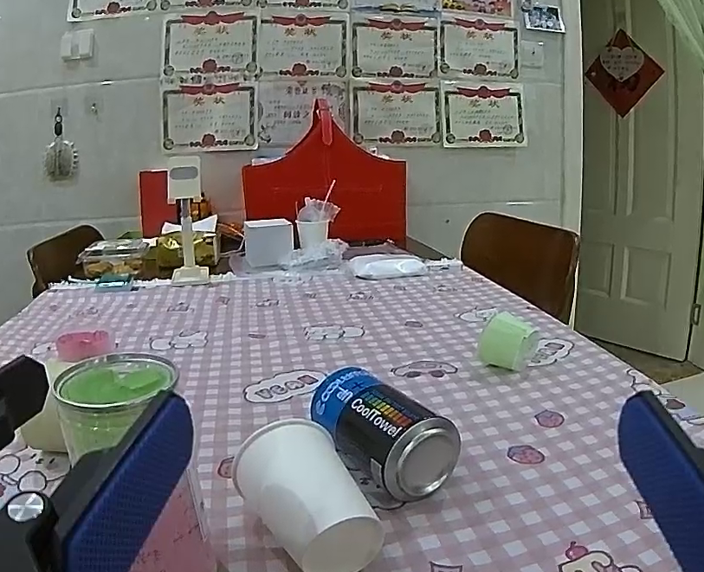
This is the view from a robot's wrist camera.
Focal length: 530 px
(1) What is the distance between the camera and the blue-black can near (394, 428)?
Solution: 34 centimetres
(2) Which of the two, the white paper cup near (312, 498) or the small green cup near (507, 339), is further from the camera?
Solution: The small green cup
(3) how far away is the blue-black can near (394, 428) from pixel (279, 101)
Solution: 127 centimetres
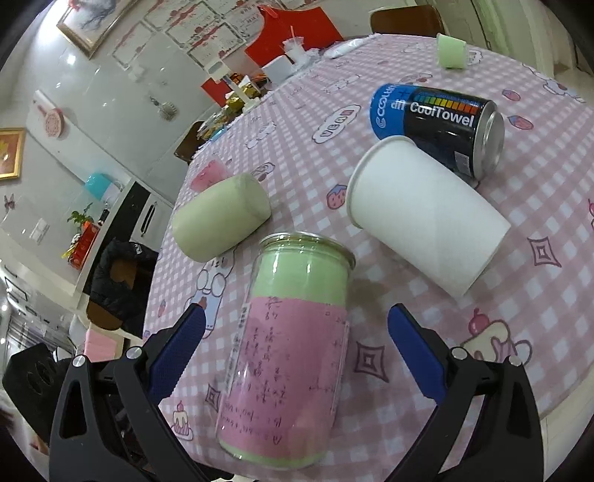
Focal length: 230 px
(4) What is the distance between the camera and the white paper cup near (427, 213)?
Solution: 10 centimetres
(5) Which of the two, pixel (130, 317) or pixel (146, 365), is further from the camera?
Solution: Pixel (130, 317)
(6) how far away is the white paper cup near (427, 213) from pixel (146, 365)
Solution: 14 centimetres
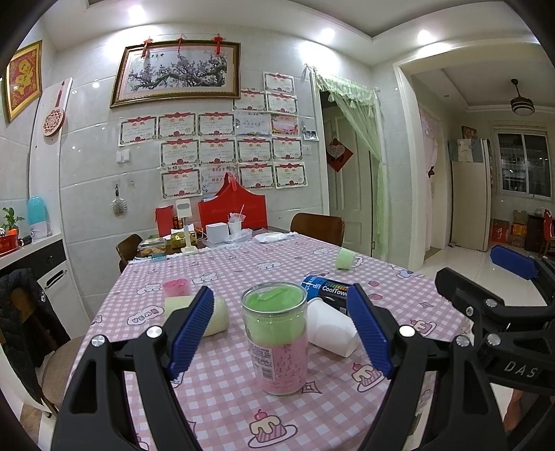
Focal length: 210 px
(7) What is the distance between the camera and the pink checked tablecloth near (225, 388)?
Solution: 22 centimetres
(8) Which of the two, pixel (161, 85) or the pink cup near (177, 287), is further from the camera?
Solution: Pixel (161, 85)
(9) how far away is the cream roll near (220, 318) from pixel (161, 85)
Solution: 155 centimetres
